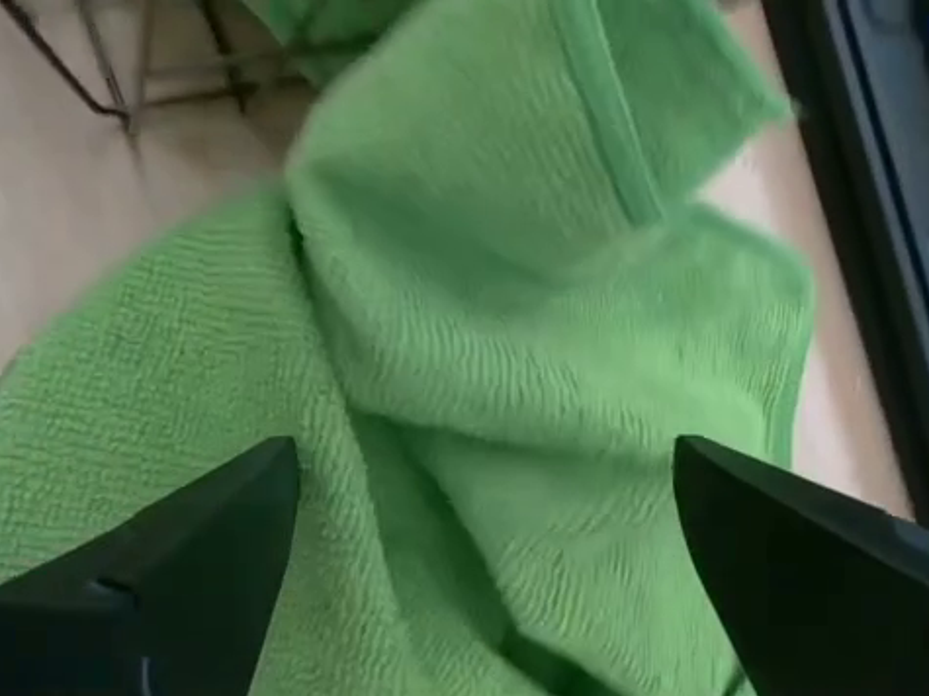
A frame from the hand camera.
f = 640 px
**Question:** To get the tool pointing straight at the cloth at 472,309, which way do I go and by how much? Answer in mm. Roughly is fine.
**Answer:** 2 millimeters to the left / 23 millimeters up.

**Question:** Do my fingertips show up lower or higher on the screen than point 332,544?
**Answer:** Higher.

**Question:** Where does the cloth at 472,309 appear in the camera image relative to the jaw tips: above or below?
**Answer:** Above.

